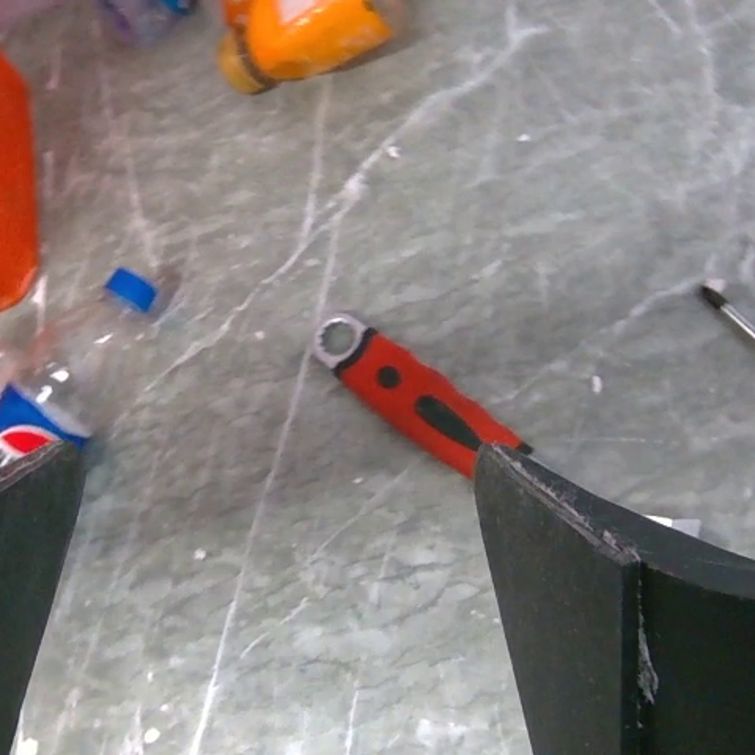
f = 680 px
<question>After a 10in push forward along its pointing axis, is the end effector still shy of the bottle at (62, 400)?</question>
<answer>no</answer>
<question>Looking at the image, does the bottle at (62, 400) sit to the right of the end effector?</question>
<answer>no</answer>
